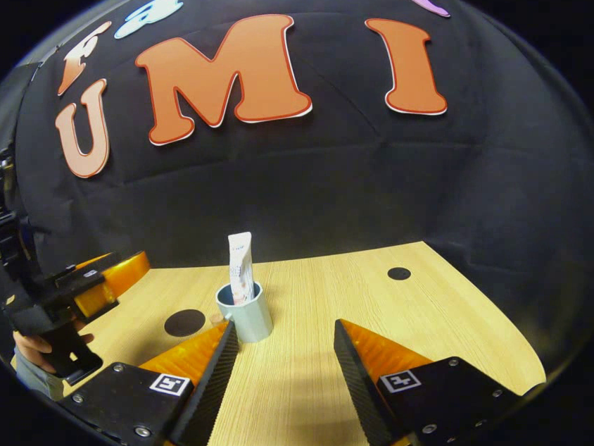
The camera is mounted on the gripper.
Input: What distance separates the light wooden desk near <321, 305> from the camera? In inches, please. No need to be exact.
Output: 16 inches
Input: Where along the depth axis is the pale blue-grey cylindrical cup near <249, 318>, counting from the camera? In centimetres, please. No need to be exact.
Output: 31 centimetres
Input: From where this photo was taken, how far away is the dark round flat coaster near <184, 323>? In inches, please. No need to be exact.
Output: 15 inches
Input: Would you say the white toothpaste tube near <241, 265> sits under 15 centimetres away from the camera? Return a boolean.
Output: false
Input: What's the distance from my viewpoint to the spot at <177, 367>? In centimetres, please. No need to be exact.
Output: 8 centimetres
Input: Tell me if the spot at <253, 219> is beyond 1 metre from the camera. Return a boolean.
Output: false
